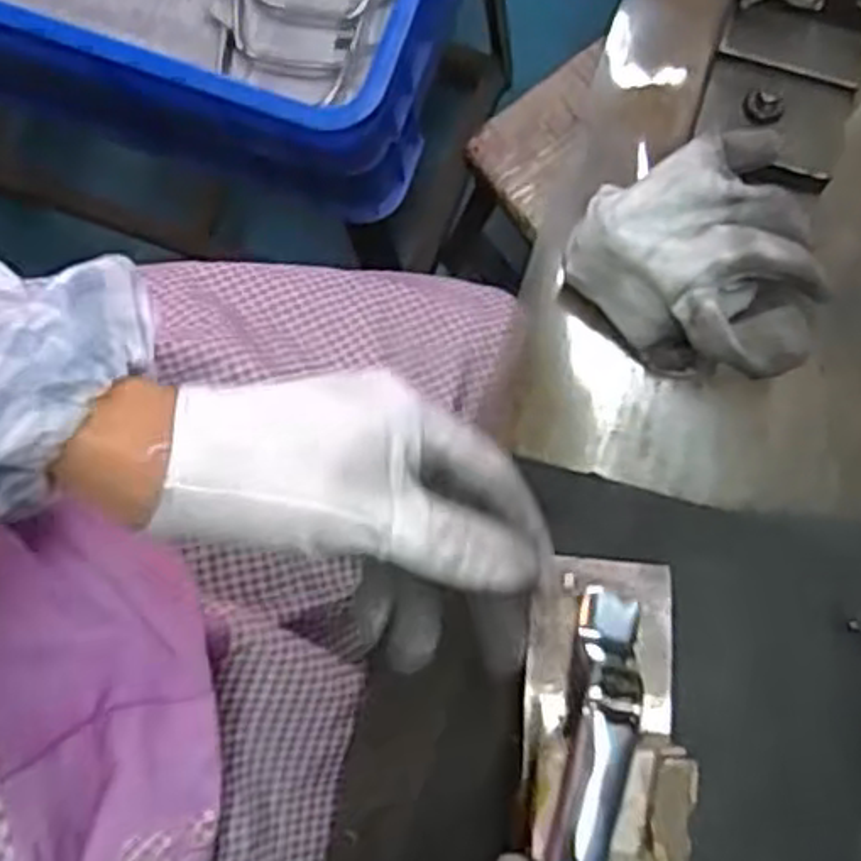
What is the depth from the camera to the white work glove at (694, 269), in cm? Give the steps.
Edges: (562, 267), (822, 269)
Actual size parallel to the image plane ≈ 10.5 cm
Size in the image = √((822 − 562)² + (269 − 267)²) = 260 px
Focal length ≈ 1070 px
Depth = focal length × actual size ÷ size in the image = 1070 × 10.5 ÷ 260 = 43.2 cm
